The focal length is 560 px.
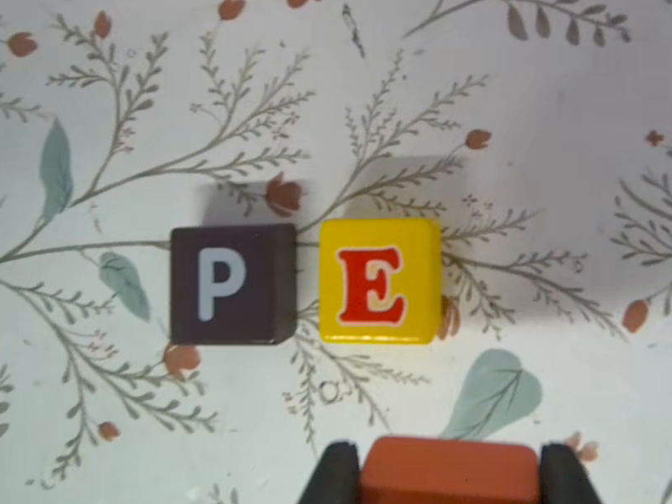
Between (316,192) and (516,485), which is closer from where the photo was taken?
(516,485)

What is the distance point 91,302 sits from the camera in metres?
0.19

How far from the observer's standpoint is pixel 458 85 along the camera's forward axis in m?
0.15

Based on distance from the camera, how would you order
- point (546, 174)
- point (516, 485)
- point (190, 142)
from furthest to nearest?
point (190, 142) > point (546, 174) > point (516, 485)

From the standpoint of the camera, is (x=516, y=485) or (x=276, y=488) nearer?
(x=516, y=485)

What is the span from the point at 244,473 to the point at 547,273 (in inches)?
4.03

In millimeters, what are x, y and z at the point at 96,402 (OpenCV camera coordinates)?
(-68, 40, 193)

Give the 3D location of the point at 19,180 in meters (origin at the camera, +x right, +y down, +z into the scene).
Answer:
(-0.096, -0.023, 0.197)

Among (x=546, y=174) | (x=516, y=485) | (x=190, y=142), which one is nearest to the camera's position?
(x=516, y=485)

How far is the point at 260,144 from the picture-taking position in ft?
0.56

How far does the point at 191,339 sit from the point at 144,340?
0.03 m

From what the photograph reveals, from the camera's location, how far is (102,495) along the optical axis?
0.638ft

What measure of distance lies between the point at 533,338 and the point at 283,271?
7.1 centimetres

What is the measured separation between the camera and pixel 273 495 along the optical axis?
0.18 meters

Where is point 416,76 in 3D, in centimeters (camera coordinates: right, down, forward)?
(2.3, -4.7, 15.5)

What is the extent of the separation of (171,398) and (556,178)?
0.13 metres

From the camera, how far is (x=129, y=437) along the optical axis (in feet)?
0.62

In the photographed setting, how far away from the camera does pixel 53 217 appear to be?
0.19 meters

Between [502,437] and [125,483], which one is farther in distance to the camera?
[125,483]

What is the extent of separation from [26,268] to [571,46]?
0.18 meters

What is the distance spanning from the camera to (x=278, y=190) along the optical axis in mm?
170

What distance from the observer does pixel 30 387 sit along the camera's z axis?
20.0 centimetres
